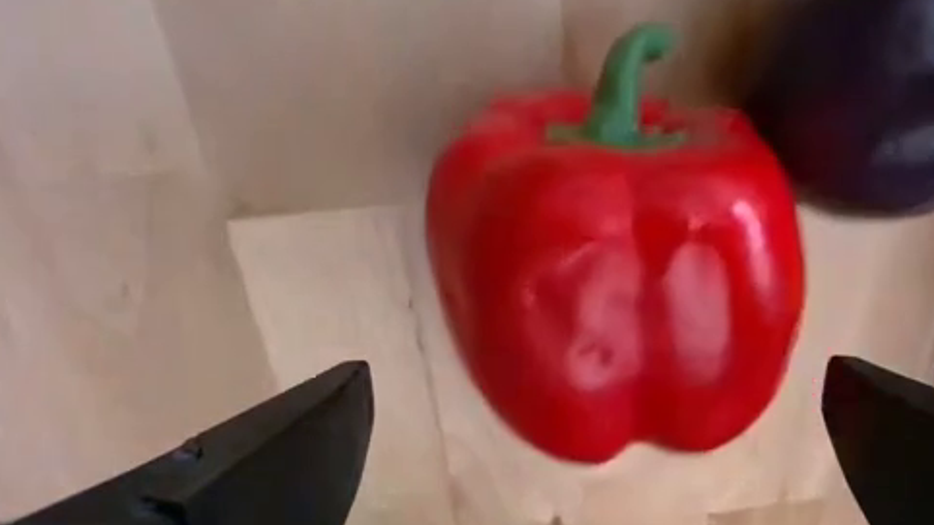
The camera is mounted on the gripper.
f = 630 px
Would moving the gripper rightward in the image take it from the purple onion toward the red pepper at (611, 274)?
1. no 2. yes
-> 1
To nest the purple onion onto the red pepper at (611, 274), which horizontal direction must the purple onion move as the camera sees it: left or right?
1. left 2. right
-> 1
